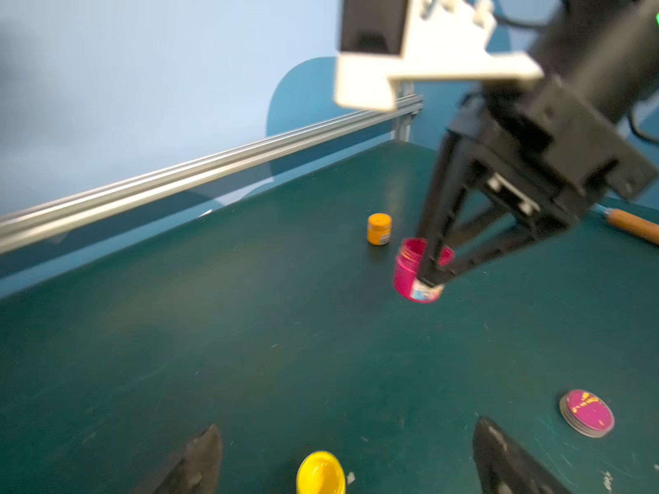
**How distant is the yellow jar at pixel (321, 472) from the point at (210, 24), in m?**
0.538 m

**quick check: the table at pixel (253, 342) or the yellow jar at pixel (321, 472) closer to cam?**
the yellow jar

**the depth at the point at (76, 357), in m?**
0.288 m

**what is distance of the point at (44, 250) to the camera
Report lengths in m.**
0.396 m

**Is the point at (254, 181) farther from the camera than the point at (210, 24), or is it the other way around?**
the point at (254, 181)

